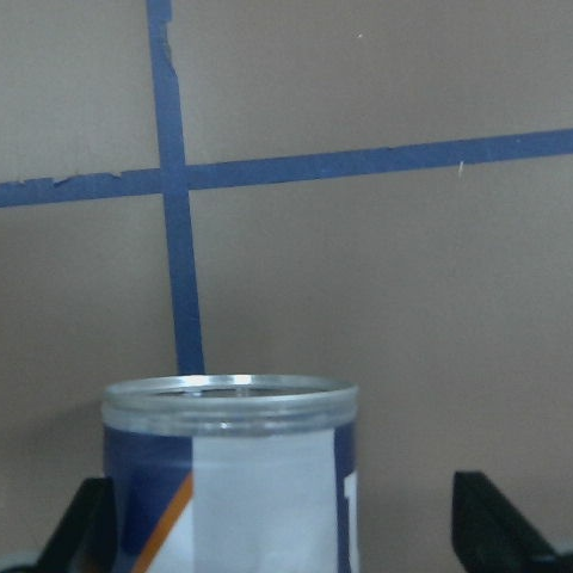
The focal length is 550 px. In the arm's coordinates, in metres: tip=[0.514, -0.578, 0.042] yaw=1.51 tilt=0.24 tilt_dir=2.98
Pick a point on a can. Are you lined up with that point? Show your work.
Can: pixel (229, 468)
Spot straight below the gripper: (280, 487)
Offset right in the image ≈ -0.015 m
Offset up in the image ≈ 0.011 m
Image right, in the arm's axes = (cos(yaw), sin(yaw)) = (cos(1.51), sin(1.51)) = (0.061, 0.998)
Image up, in the arm's axes = (-sin(yaw), cos(yaw)) = (-0.998, 0.061)
Move = offset right * image right + offset up * image up = -0.015 * (0.061, 0.998) + 0.011 * (-0.998, 0.061) = (-0.012, -0.014) m
New position = tip + move = (0.514, -0.578) + (-0.012, -0.014) = (0.502, -0.592) m
Distance to move = sqrt((-0.012)^2 + (-0.014)^2) = 0.018 m
Lined up (within 0.02 m)? 0.018 < 0.02, so yes
